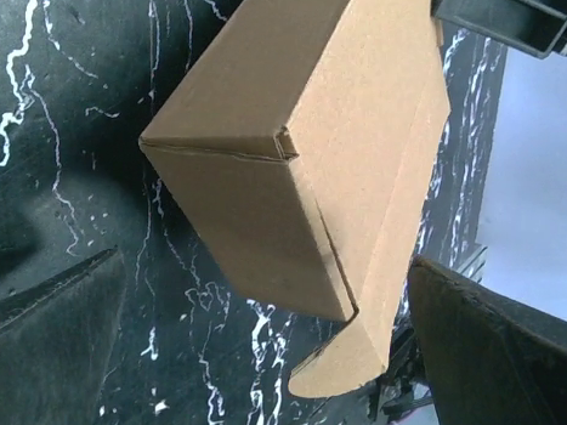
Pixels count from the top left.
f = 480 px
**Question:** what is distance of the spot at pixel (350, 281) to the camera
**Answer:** About 6.7 inches

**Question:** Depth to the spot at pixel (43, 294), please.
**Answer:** About 4.0 inches

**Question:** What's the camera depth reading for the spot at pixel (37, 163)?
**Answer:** About 5.8 inches

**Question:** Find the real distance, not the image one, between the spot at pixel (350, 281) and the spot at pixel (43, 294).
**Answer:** About 4.0 inches

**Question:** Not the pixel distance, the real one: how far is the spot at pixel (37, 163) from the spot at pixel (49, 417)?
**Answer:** About 3.2 inches

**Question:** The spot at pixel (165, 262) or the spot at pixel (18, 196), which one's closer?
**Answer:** The spot at pixel (18, 196)

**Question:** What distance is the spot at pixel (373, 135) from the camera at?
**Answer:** About 7.0 inches

